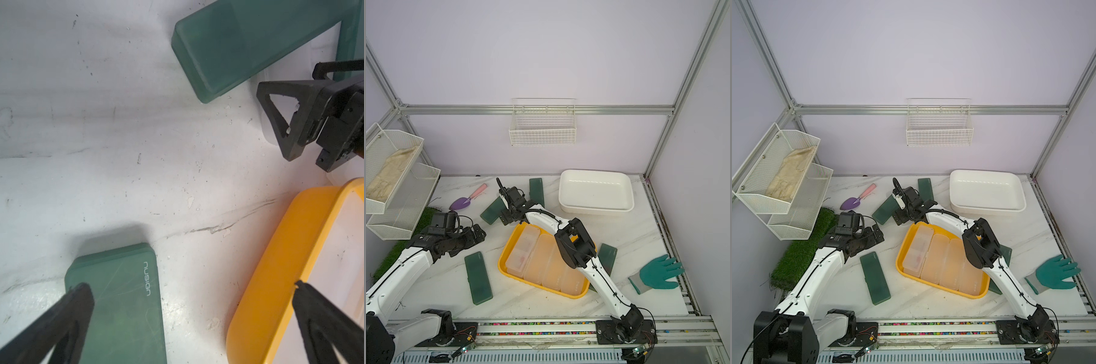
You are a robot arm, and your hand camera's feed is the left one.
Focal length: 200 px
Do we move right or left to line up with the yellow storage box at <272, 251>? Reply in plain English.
To grasp the yellow storage box at <272, 251>, the jaws have to slide right.
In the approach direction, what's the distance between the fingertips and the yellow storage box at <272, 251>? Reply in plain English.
The approach-axis offset between the TCP and the yellow storage box at <272, 251> is 10.7 centimeters.
